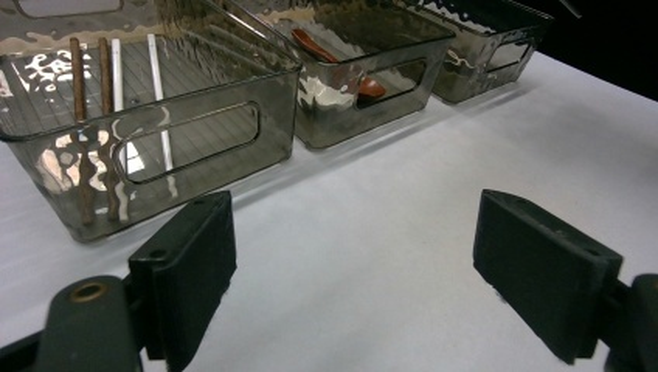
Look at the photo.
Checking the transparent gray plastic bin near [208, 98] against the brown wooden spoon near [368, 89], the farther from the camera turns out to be the brown wooden spoon.
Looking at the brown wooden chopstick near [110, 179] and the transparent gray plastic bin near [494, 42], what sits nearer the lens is the brown wooden chopstick.
